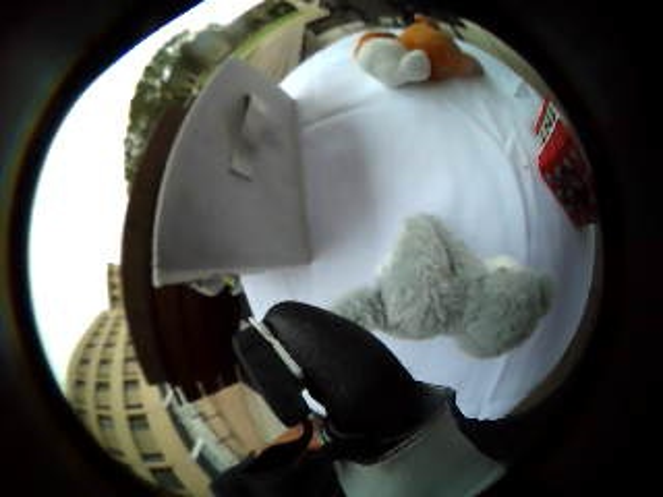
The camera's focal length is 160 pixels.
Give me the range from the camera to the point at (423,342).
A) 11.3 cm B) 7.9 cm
A

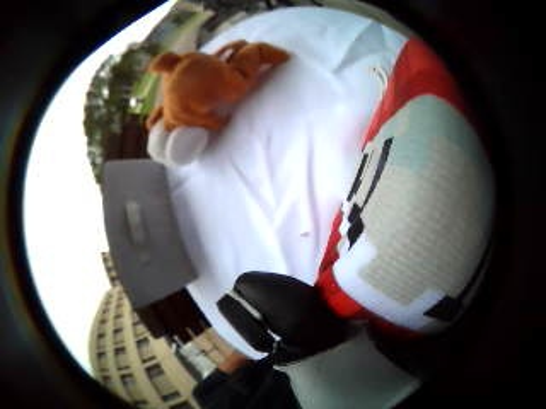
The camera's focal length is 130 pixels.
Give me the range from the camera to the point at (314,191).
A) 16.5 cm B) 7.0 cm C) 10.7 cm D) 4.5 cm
C

